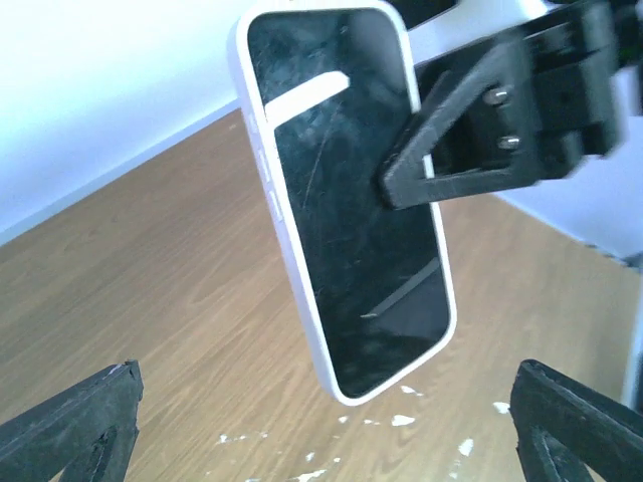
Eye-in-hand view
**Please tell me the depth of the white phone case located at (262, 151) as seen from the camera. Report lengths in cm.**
~13.0 centimeters.

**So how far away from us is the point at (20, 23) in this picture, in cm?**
~39.2 centimeters.

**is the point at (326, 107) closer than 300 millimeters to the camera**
Yep.

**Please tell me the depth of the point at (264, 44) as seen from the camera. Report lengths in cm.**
~12.7 centimeters.

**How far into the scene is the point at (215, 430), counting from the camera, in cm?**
~38.2 centimeters.

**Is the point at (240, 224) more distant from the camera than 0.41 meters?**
Yep.

